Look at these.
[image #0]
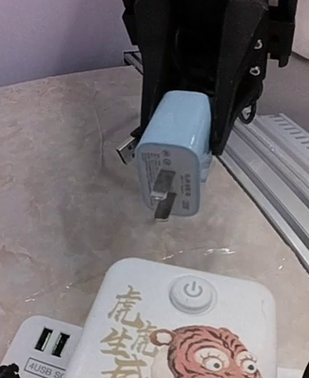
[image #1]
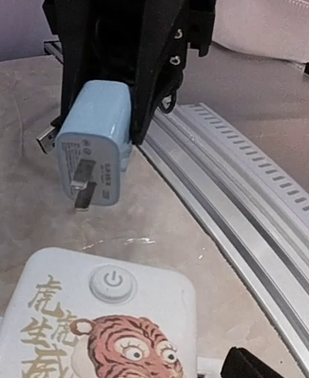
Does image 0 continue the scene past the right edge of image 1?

no

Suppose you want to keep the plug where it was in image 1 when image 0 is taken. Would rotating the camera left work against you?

yes

